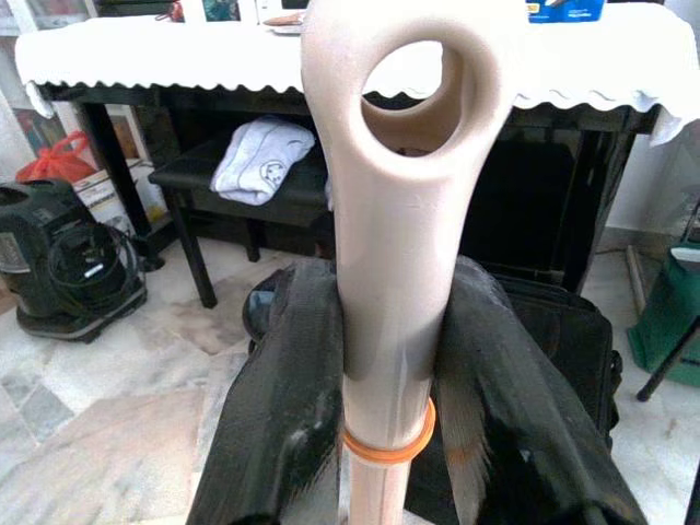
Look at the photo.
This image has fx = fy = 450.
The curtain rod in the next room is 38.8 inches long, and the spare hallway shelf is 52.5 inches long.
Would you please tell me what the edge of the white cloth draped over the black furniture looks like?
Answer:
It has a wavy, scalloped edge.
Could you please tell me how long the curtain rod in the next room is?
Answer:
38.8 inches
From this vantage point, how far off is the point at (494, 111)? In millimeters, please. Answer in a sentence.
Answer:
The point at (494, 111) lies at roughly 61 mm from the camera.
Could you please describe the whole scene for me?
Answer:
Two black gripper fingers are around a beige pole-like handle with a hole in its top end, in an indoor room with a stone-tiled floor. Behind it is a piece of black furniture draped with a white cloth, with a dark bench carrying a folded light cloth in front of it. A black machine with a coiled cord stands to the left, and a green container is on the right.
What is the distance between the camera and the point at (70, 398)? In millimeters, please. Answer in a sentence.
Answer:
As far as I can tell, the point at (70, 398) is 1079 mm from the camera.
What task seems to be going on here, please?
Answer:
The gripper seems to be grasping or handling a beige pole-like handle.
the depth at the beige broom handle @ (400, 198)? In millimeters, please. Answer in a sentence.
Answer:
Looking through the camera, the beige broom handle @ (400, 198) is about 63 mm away.
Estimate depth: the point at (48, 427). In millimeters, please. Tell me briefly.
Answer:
The scene depth at the point at (48, 427) is 1018 mm.
